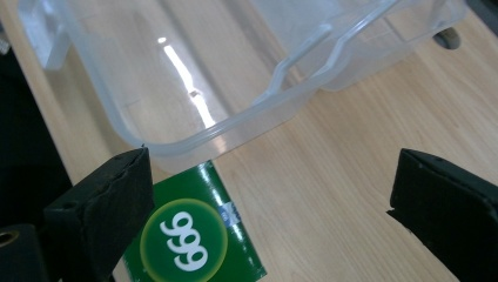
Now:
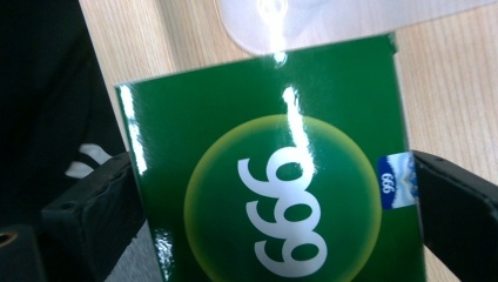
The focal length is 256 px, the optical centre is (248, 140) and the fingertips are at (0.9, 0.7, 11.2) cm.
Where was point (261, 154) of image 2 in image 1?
[169, 217]
